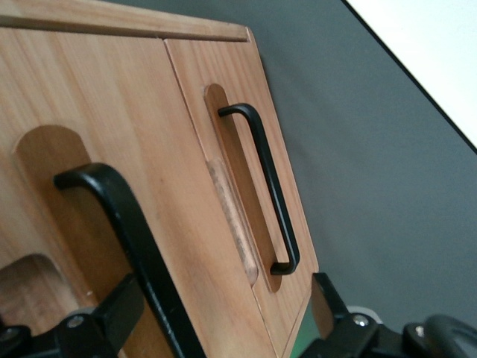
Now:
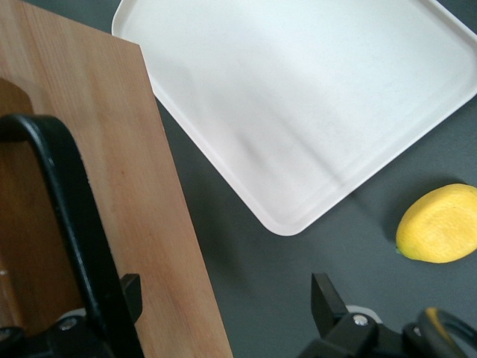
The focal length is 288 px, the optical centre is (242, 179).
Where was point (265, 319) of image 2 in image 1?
[449, 273]
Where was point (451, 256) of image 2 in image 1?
out of view
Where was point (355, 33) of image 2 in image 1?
out of view
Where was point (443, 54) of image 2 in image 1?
out of view
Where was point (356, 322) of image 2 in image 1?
on the gripper
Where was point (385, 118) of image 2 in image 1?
out of view
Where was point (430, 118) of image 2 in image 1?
out of view
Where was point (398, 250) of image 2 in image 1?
out of view
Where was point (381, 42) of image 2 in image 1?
out of view
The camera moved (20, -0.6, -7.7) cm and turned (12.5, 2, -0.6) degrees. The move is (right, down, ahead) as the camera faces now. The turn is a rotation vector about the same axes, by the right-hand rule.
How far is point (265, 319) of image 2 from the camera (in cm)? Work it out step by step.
Match in image 1: (449, 273)
Lens distortion: small
Corrected for the turn = (449, 273) rotated by (-12.5, -2, 0.6) degrees = (453, 348)
Shift in x = 453 - 265 = 188 px
Pixels from centre = 453 - 242 = 211 px
Depth = (focal length × move right - pixels from centre × move ahead) / shift = (288 × 20 - 211 × (-7.7)) / 188 = (5760 - (-1624.7)) / 188 = 7384.7 / 188 = 39.3 cm
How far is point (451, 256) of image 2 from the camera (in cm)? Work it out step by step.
Match in image 1: out of view, so can't triangulate
Depth by eye ≈ 24.9 cm
